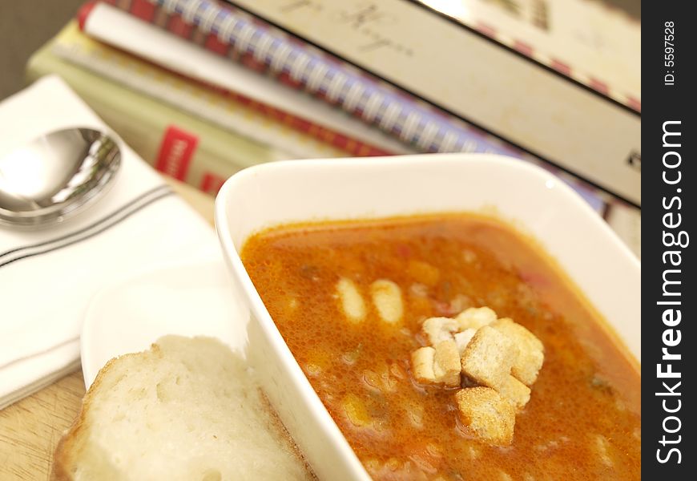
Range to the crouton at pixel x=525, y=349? 23.3 cm
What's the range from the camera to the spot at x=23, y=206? 25.1 cm
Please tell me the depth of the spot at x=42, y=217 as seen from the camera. 25.2 cm
